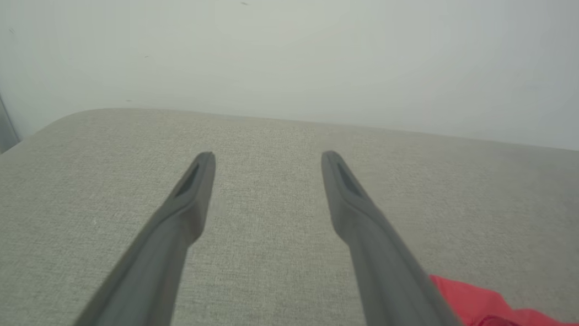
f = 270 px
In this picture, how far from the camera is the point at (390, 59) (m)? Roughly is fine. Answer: Approx. 0.56 m
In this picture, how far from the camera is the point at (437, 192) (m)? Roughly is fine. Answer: Approx. 0.32 m
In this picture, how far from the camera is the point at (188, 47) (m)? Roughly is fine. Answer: Approx. 0.55 m
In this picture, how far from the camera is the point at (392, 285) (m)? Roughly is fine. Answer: Approx. 0.06 m
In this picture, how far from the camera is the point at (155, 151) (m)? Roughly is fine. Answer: Approx. 0.33 m
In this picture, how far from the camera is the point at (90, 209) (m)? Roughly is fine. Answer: Approx. 0.25 m
